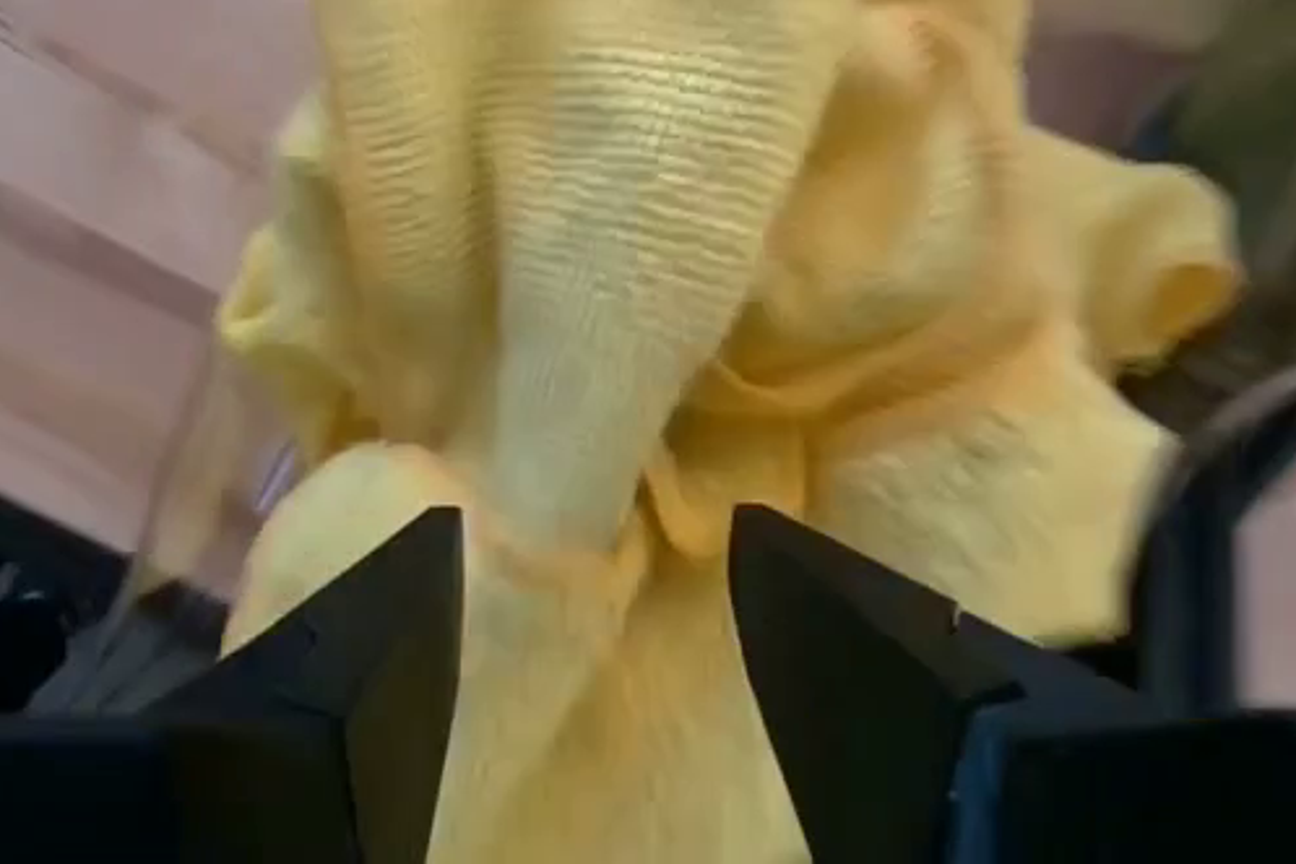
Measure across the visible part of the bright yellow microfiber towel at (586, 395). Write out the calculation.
True span: about 15.3 cm
Edge pixels: (282, 395), (1115, 395)
Span in pixels = 1115 - 282 = 833 px
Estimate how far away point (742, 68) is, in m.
0.106
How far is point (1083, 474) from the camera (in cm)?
15.0
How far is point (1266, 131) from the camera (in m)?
0.200
